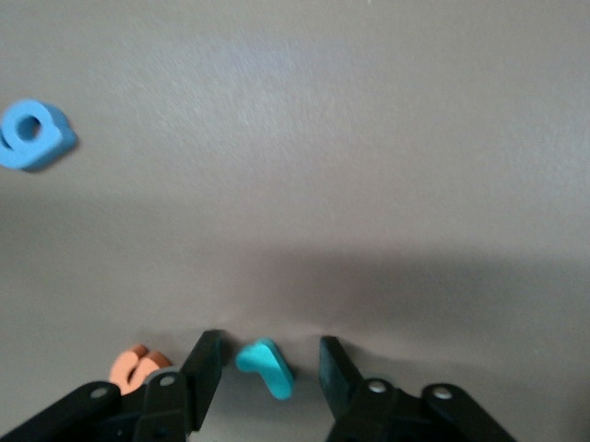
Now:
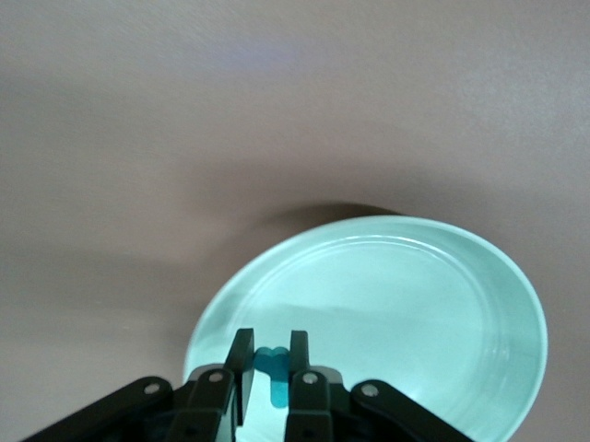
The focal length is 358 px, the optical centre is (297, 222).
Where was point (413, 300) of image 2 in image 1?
out of view
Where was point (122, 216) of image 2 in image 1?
[534, 303]
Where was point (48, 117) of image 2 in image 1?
[458, 185]
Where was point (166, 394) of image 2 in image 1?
on the gripper
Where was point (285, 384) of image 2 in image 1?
moved
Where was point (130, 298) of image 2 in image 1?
[533, 417]
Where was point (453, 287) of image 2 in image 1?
out of view
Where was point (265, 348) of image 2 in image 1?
moved
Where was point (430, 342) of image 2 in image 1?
out of view
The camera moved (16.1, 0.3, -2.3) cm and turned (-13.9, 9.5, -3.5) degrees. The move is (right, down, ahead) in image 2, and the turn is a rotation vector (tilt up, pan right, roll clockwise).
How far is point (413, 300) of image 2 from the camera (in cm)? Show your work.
Same point in image 1: out of view, so can't triangulate
Estimated depth ≈ 20.4 cm
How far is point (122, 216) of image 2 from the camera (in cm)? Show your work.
Same point in image 1: (534, 303)
Lens distortion: small
With the camera's turn undone = (534, 303) rotated by (13.9, -9.5, 3.5) degrees = (449, 223)
Shift in x = 449 - 122 = 327 px
Pixels from centre = 449 - 297 = 152 px
Depth = (focal length × move right - pixels from centre × move ahead) / shift = (358 × 16.1 - 152 × (-2.3)) / 327 = (5763.8 - (-349.6)) / 327 = 6113.4 / 327 = 18.7 cm
